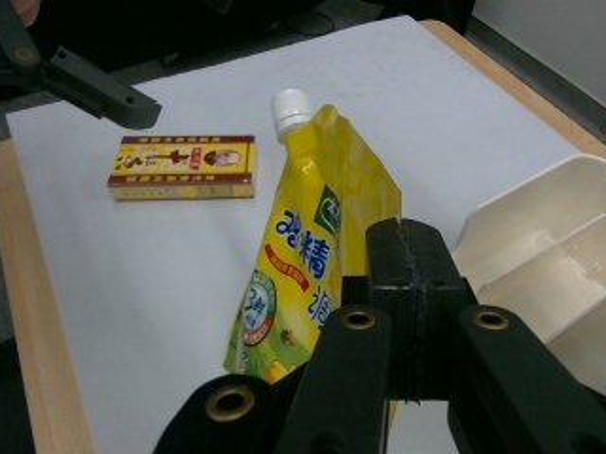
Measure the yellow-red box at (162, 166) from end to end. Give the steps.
Physical span ≈ 12.0 cm
Edge pixels: (112, 168), (254, 165)
Span in pixels = √((254 − 112)² + (168 − 165)²) = 142 px
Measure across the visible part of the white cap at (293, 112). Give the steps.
Physical span ≈ 1.7 cm
Edge pixels: (275, 118), (310, 107)
Span in pixels = √((310 − 275)² + (118 − 107)²) = 37 px
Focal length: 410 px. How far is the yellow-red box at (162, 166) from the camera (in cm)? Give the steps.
Depth = focal length × physical span ÷ span in pixels = 410 × 12.0 ÷ 142 = 34.6 cm
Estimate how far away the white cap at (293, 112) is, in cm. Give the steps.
Depth = focal length × physical span ÷ span in pixels = 410 × 1.7 ÷ 37 = 18.8 cm
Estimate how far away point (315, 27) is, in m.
1.635
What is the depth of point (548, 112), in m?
0.501
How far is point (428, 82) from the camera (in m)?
0.496
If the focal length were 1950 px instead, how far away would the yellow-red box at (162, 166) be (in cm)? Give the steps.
Depth = focal length × physical span ÷ span in pixels = 1950 × 12.0 ÷ 142 = 164.8 cm
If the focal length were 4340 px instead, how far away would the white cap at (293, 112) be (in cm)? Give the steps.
Depth = focal length × physical span ÷ span in pixels = 4340 × 1.7 ÷ 37 = 199.4 cm
